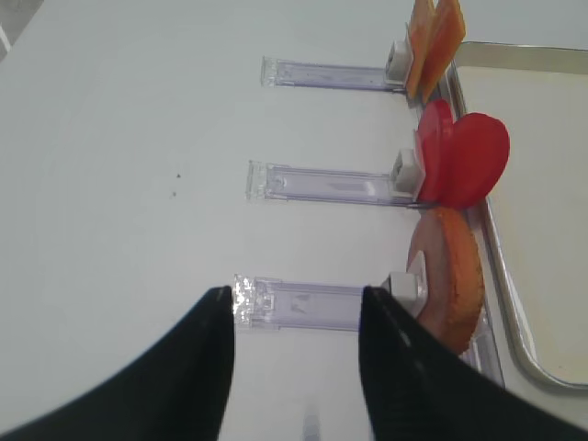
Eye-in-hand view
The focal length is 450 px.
Prompt: Say how far point (428, 116) is from the point at (120, 165). [centimetres] A rough figure will do. Just the number.
Response: 27

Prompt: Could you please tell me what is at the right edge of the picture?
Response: A cream, tray-like object with a rounded corner

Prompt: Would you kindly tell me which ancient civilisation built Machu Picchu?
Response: The Inca

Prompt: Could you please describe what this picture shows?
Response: A white surface with three clear plastic strips, each with a white block and a colourful piece at its right end, beside a cream tray-like object, with two dark gripper fingers at the bottom.

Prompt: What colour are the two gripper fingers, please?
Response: Black

Prompt: How far into the scene is point (523, 368), counting from the camera, in centimetres? A rough figure will do. Just the number.
Response: 31

Prompt: What's the distance from my viewpoint to the point at (120, 165), in centimetres? A rough figure will do. Just the number.
Response: 40

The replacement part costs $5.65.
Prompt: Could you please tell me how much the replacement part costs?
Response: $5.65

